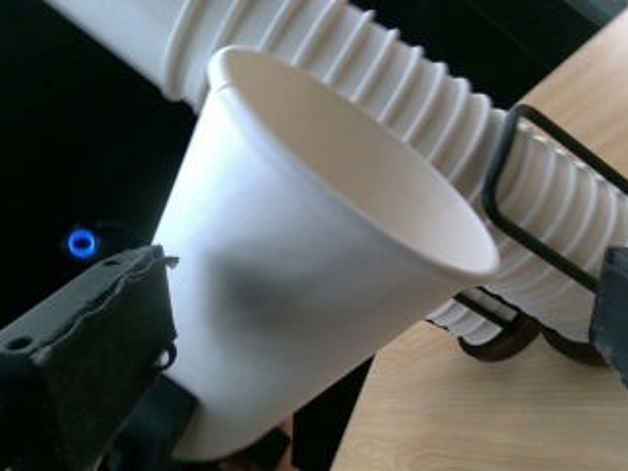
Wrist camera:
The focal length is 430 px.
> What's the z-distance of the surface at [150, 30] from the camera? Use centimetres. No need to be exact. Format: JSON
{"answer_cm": 19}
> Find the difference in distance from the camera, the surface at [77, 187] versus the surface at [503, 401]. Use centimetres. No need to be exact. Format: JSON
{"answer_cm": 90}
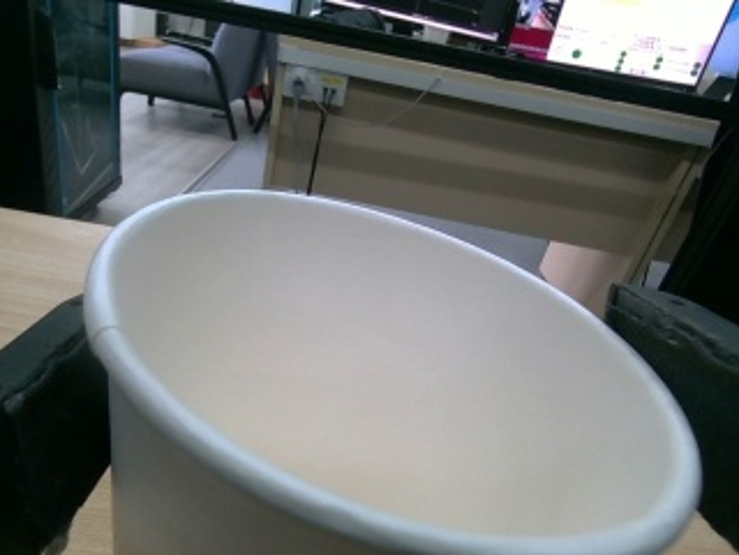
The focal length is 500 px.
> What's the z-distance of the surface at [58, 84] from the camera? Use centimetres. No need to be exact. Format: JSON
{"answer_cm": 130}
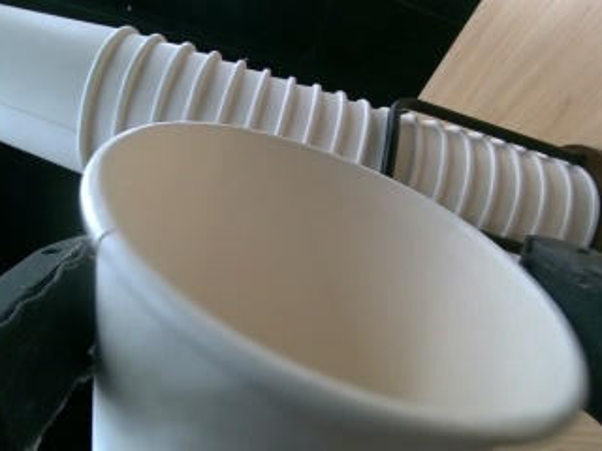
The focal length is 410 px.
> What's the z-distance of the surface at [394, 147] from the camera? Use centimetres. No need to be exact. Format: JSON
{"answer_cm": 20}
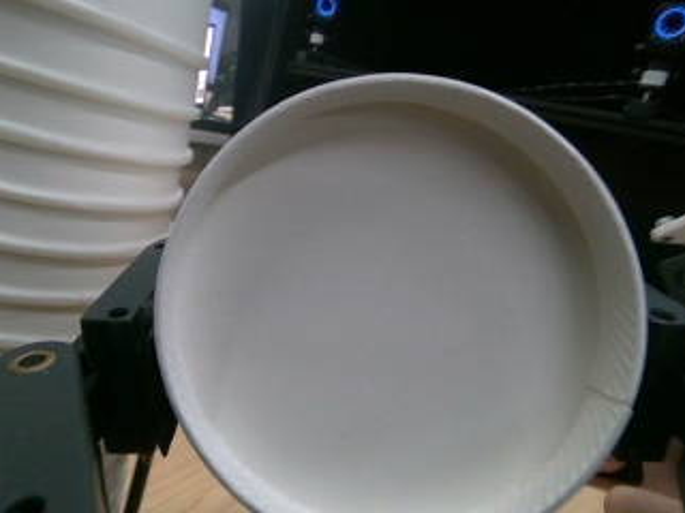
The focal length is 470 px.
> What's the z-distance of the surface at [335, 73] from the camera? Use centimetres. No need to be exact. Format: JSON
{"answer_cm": 145}
